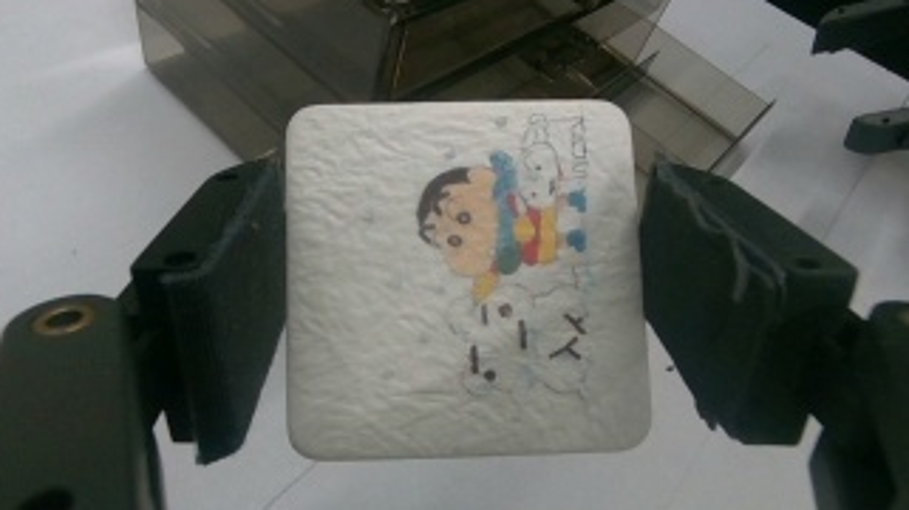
The small cartoon card is roughly 2.1 in across.
The depth at the small cartoon card is 3.6 in.
